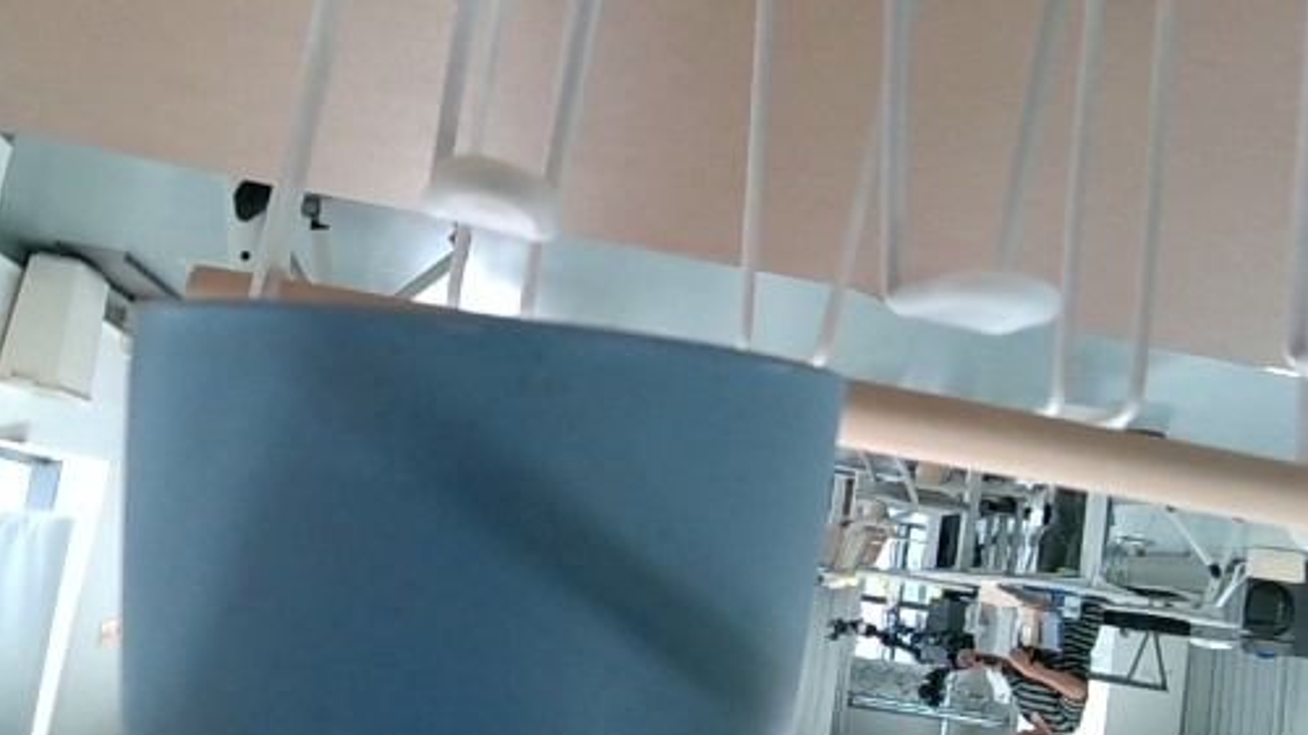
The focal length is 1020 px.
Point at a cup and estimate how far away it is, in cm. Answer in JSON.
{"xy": [472, 702], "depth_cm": 8.3}
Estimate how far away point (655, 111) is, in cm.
44.7
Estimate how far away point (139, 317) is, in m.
0.093
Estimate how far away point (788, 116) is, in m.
0.434
